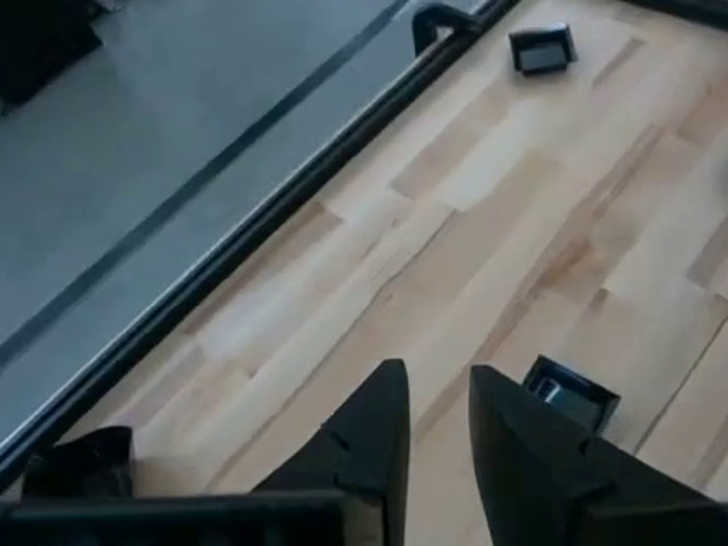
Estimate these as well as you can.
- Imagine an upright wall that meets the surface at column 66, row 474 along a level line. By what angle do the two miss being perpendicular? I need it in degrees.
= 22
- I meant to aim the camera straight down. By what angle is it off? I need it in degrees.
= 35
